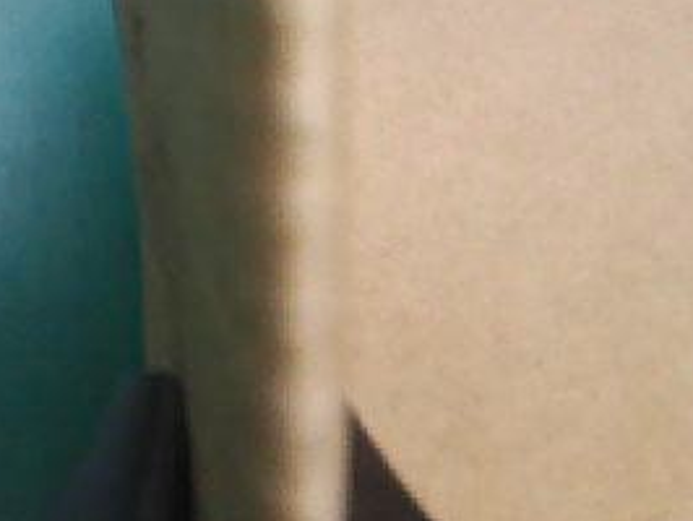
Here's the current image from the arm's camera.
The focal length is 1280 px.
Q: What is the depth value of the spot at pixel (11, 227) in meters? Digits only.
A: 0.263
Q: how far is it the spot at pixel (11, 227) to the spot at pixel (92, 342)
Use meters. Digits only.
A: 0.029
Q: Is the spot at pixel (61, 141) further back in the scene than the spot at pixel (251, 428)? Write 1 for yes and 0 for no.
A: 1
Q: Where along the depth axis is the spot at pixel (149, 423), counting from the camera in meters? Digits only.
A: 0.106
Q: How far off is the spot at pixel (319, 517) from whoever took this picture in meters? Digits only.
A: 0.079
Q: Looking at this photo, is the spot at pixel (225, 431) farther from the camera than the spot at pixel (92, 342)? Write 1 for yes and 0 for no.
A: 0
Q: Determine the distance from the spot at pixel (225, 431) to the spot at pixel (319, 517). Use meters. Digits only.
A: 0.009
